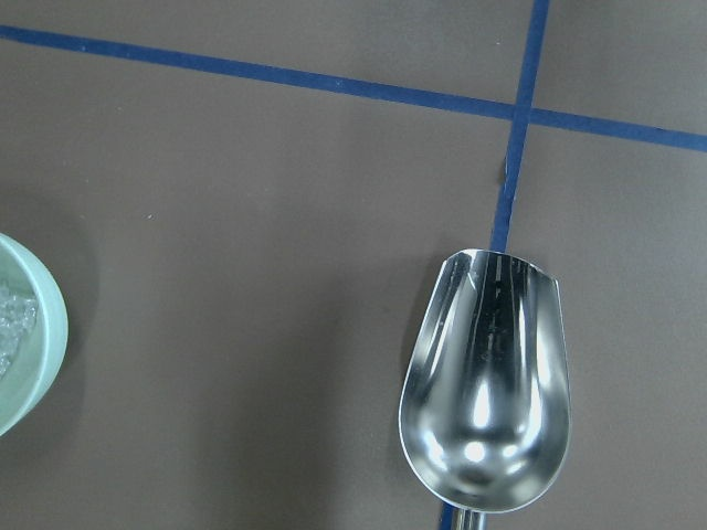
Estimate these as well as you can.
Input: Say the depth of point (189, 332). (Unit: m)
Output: Approx. 0.332 metres.
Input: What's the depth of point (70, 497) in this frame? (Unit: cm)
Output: Approx. 33.4 centimetres.
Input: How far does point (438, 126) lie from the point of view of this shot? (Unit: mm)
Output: Approx. 326 millimetres.
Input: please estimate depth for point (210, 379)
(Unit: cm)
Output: Approx. 33.1 centimetres.
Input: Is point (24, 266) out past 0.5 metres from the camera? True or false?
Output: False.
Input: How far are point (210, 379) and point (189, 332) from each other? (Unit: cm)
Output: Approx. 3.3 centimetres.
